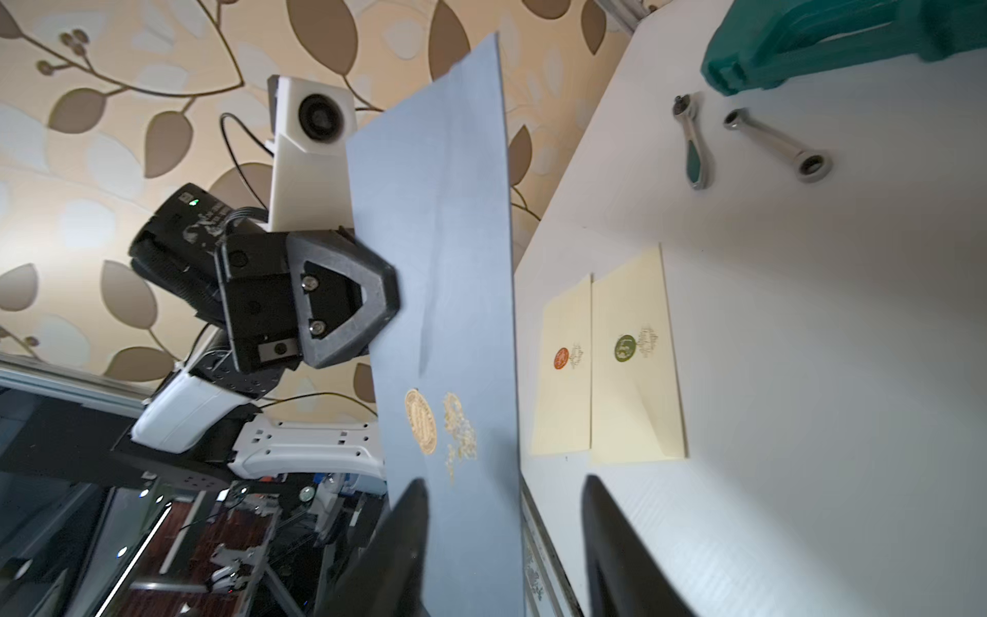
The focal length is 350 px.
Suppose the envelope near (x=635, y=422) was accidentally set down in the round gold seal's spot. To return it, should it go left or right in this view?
right
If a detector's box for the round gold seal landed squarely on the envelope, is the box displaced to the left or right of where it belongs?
right
